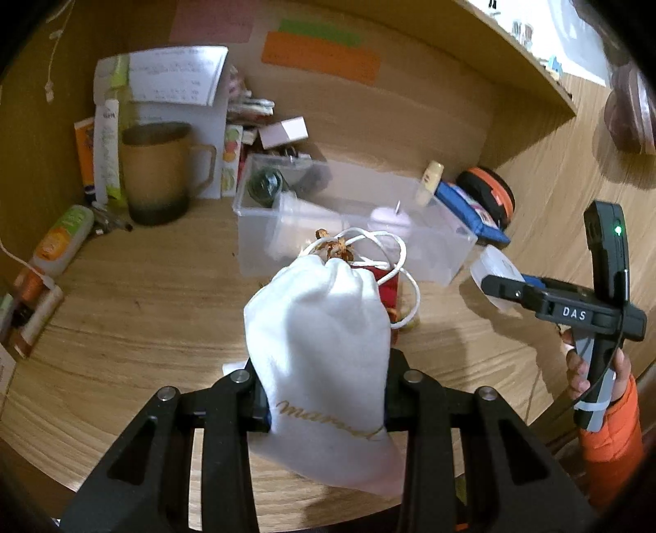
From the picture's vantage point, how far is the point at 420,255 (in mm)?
259

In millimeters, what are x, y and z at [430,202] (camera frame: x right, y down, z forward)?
(147, -90, 332)

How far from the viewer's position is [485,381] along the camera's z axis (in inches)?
7.57

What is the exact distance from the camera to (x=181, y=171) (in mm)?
243

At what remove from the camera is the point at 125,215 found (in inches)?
9.84

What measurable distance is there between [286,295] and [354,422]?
0.166ft

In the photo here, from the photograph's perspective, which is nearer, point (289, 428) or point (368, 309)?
point (289, 428)

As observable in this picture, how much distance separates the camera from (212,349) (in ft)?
0.545

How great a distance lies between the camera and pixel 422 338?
224mm

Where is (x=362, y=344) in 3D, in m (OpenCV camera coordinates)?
(0.012, 0.028, 0.085)

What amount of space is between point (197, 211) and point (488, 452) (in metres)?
0.358

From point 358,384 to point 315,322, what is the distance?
26mm

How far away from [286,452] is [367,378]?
0.123 ft

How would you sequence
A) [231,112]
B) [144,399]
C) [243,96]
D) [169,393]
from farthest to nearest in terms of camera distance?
[243,96] → [231,112] → [144,399] → [169,393]

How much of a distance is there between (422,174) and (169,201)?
49.7 cm

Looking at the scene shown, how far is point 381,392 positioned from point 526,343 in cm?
30.4

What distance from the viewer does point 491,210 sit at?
0.413 m

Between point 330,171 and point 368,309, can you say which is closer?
point 368,309

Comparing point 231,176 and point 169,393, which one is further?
point 231,176

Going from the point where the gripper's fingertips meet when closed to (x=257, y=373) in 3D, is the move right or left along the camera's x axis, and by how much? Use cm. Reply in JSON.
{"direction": "left", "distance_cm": 2.4}

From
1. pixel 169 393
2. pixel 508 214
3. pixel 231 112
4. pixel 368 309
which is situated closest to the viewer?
pixel 169 393

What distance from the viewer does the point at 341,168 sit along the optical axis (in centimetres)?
33.3

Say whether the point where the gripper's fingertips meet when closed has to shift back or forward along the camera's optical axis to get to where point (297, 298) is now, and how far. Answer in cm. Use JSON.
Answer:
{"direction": "back", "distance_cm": 4.1}

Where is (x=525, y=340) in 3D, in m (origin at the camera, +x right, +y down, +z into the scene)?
(0.265, 0.101, 0.250)

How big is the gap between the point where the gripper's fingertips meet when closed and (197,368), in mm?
101

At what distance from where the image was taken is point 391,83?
14.57 inches

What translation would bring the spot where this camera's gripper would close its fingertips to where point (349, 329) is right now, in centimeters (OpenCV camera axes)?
(0.8, -1.2, -4.3)
